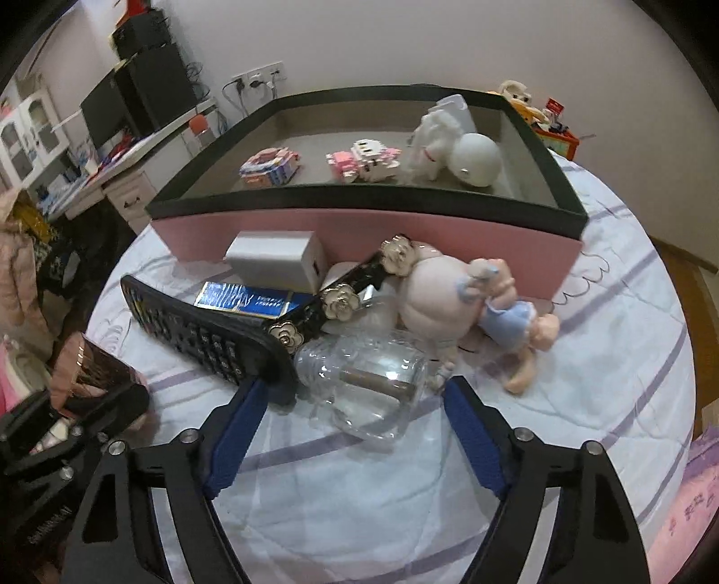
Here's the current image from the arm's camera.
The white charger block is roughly 32 mm across.
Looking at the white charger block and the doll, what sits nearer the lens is the doll.
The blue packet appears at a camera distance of 151 mm.
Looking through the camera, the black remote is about 115 mm away.
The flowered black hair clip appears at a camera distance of 110 mm.
